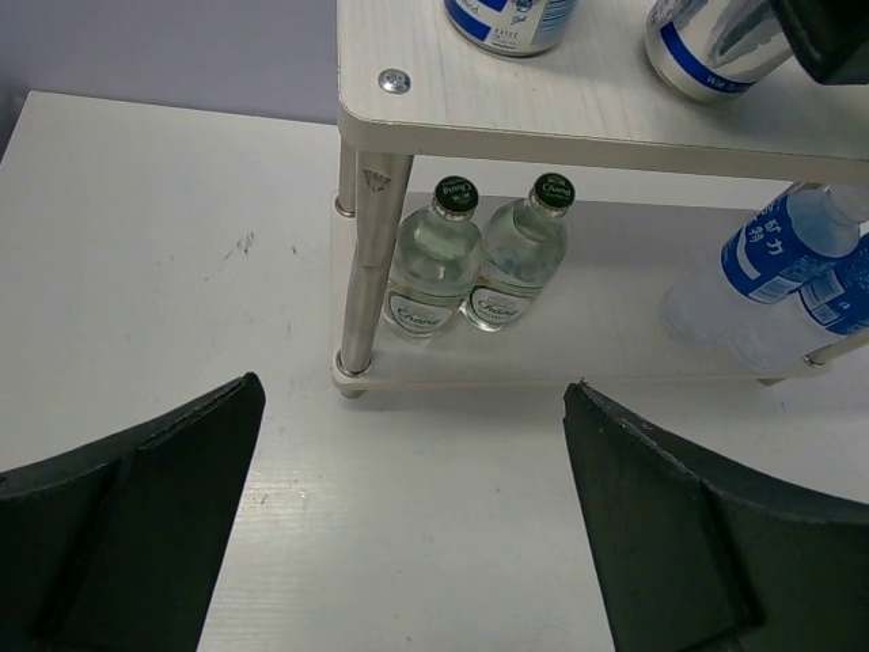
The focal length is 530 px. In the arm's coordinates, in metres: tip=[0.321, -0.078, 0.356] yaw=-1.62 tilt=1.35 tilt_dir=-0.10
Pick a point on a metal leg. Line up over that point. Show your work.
Metal leg: pixel (382, 173)
Where the gripper would land: (345, 528)
Gap right in the picture ≈ -0.010 m (as if seen from straight overhead; perspective puts the point's pixel right of the landing spot)
Gap up in the picture ≈ 0.107 m
Picture right, in the arm's axes = (cos(yaw), sin(yaw)) = (cos(-1.62), sin(-1.62)) = (-0.049, -0.999)
Picture up, in the arm's axes = (-sin(yaw), cos(yaw)) = (0.999, -0.049)
Move = gap right × picture right + gap up × picture up = -0.010 × (-0.049, -0.999) + 0.107 × (0.999, -0.049) = (0.107, 0.005) m
Goal = tip + move = (0.321, -0.078) + (0.107, 0.005) = (0.428, -0.073) m
Distance to move = √(0.107² + 0.005²) = 0.107 m
Lined up already (within 0.02 m)? 0.107 ≥ 0.02, so no
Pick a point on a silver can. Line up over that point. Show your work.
Silver can: pixel (513, 27)
Where the gripper would land: (345, 528)
Gap right in the picture ≈ 0.031 m
Gap up in the picture ≈ 0.139 m
Picture right, in the arm's axes = (cos(yaw), sin(yaw)) = (cos(-1.62), sin(-1.62)) = (-0.049, -0.999)
Picture up, in the arm's axes = (-sin(yaw), cos(yaw)) = (0.999, -0.049)
Move = gap right × picture right + gap up × picture up = 0.031 × (-0.049, -0.999) + 0.139 × (0.999, -0.049) = (0.137, -0.038) m
Goal = tip + move = (0.321, -0.078) + (0.137, -0.038) = (0.458, -0.116) m
Distance to move = √(0.137² + (-0.038)²) = 0.142 m
Lined up already (within 0.02 m)? 0.142 ≥ 0.02, so no
